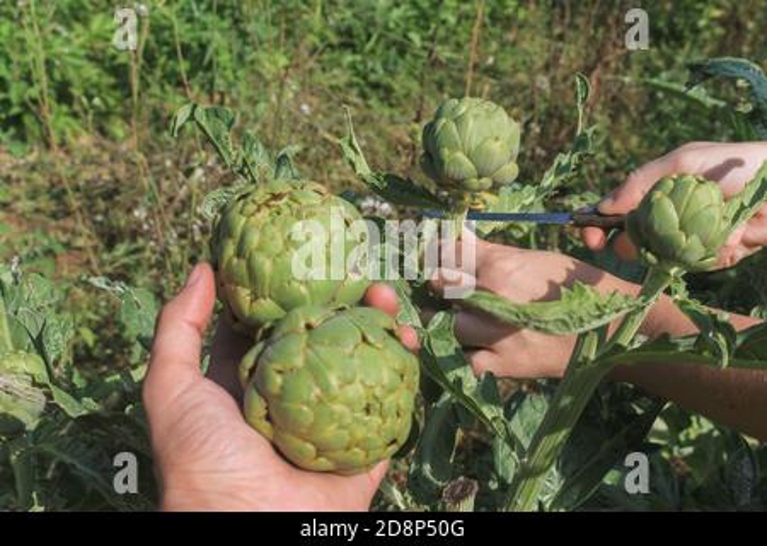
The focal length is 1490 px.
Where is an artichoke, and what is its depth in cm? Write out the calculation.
Pixel: (331, 388)
Edges: (241, 369), (413, 406)
Size in the image = sqrt((413 - 241)^2 + (406 - 369)^2) = 176 px
Physical size: about 9.6 cm
Distance = focal length * physical size / size in the image = 1490 * 9.6 / 176 = 81.3 cm
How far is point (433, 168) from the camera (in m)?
0.967
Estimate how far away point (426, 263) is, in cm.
96.5
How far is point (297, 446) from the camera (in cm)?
81.4
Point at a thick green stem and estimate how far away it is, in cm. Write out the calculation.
Pixel: (575, 400)
Edges: (507, 509), (655, 270)
Size in the image = sqrt((655 - 507)^2 + (509 - 270)^2) = 281 px
Physical size: about 17.1 cm
Distance = focal length * physical size / size in the image = 1490 * 17.1 / 281 = 90.7 cm
